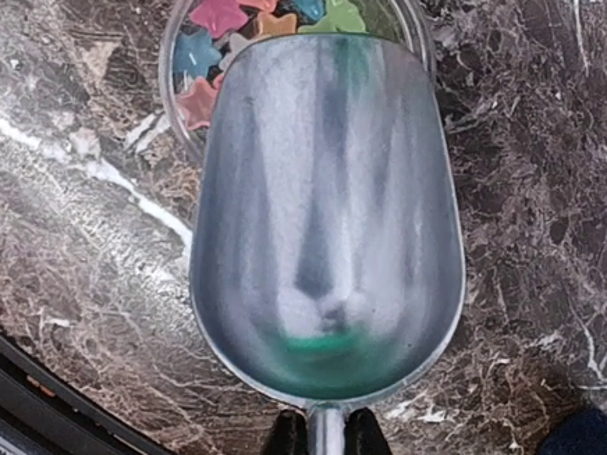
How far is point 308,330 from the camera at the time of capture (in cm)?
8.1

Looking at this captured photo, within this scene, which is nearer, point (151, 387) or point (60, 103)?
point (60, 103)

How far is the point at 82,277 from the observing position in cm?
19.4

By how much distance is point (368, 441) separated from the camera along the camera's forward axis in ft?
0.252

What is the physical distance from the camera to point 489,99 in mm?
215

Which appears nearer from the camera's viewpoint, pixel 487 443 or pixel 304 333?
pixel 304 333

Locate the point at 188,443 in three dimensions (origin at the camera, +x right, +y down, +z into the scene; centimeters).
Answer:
(-6.2, 11.6, 23.5)

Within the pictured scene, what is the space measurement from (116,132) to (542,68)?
0.208 meters

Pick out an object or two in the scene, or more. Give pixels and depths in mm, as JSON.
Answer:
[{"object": "silver metal scoop", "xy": [325, 228], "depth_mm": 84}]

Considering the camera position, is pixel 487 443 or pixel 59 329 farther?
pixel 487 443

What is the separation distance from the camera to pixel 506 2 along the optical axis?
0.201 metres

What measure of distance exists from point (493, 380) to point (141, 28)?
276mm

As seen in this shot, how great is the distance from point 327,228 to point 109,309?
0.154 meters

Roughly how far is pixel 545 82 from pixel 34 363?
294 millimetres

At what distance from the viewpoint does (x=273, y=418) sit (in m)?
0.242

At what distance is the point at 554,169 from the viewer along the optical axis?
238 millimetres

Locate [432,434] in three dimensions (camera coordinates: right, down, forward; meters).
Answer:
(0.080, 0.133, 0.278)

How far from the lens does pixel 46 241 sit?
18.5 centimetres
